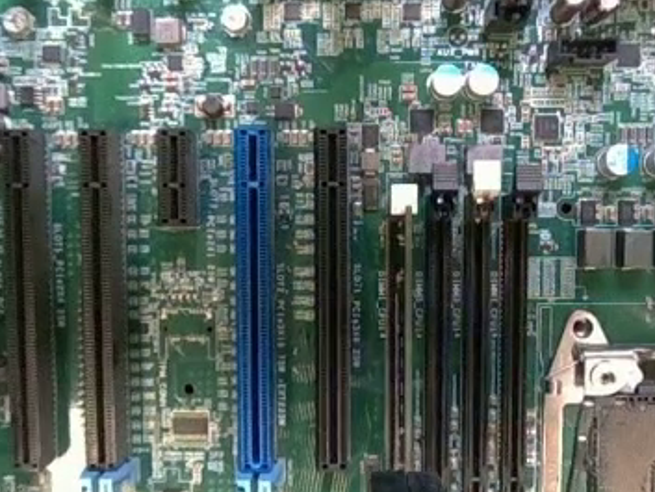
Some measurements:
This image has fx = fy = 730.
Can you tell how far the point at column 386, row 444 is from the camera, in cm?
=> 19.5cm
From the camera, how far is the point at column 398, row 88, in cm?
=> 19.7cm
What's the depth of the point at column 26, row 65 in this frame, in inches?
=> 7.8in
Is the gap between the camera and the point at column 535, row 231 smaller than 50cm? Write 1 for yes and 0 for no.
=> 1
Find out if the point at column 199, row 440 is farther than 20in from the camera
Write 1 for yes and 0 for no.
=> 0
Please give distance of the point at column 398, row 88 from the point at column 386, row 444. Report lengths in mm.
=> 96mm
